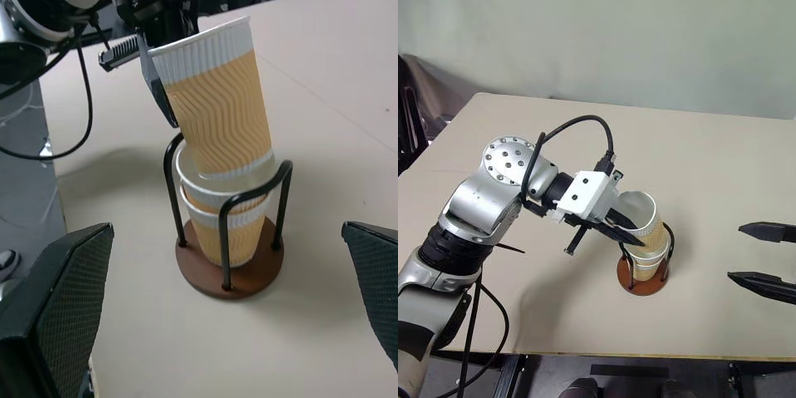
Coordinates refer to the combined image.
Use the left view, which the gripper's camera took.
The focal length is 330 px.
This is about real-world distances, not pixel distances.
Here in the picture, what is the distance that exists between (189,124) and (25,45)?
0.726ft

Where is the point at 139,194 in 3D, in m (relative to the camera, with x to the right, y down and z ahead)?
(-0.067, -0.004, 0.373)

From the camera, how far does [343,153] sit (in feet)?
1.269

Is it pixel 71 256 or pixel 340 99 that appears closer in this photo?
pixel 71 256

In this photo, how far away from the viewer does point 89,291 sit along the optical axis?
0.265ft

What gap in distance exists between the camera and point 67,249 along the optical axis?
7.5 centimetres

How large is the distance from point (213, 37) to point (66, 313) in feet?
0.482

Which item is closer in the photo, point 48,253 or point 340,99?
point 48,253

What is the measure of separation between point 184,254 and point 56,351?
0.804 ft

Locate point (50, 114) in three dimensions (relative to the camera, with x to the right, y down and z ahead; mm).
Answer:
(-230, -129, 501)

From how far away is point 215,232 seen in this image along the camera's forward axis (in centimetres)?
24.8

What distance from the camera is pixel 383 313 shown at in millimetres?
83

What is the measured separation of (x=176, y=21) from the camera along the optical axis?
0.799ft

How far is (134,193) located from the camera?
0.376 meters

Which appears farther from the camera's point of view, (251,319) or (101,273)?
(251,319)

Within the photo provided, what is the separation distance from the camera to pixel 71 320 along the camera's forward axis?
6.8 centimetres

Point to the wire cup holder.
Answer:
(230, 250)

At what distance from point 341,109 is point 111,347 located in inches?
15.85
